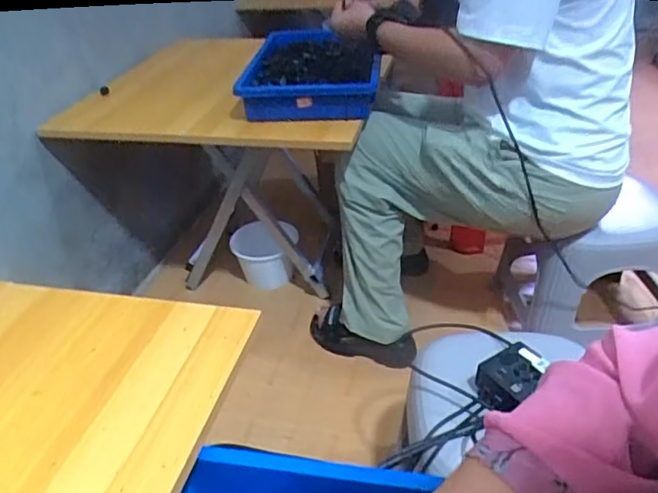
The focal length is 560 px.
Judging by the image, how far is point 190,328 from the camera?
55.7 centimetres

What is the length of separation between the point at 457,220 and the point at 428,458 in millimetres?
507

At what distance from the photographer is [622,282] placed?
1305 mm

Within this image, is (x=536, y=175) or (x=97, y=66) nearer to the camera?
(x=536, y=175)

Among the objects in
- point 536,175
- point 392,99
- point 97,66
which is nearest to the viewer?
point 536,175

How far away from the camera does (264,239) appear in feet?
4.465

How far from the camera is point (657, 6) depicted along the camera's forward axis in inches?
77.41

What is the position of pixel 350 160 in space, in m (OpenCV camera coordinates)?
(0.041, -0.161, 1.038)

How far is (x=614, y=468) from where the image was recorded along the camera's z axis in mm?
309

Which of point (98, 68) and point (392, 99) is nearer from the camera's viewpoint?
point (392, 99)

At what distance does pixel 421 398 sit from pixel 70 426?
0.444 metres

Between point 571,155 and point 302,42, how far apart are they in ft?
2.110

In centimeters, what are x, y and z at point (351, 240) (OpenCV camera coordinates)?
(4.4, -1.1, 108.5)

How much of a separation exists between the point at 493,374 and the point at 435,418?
9.9 cm

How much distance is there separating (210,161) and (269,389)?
1.699 feet

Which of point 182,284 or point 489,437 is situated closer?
point 489,437

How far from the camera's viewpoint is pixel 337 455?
1.030 meters

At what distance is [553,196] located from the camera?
2.907 ft

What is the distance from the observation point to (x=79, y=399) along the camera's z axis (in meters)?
0.497

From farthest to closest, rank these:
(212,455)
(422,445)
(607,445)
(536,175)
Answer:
(536,175)
(422,445)
(212,455)
(607,445)

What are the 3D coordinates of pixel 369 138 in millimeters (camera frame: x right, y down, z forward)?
(77, -203, 1044)

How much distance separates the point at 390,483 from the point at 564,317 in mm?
770

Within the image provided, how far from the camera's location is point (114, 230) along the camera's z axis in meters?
1.300
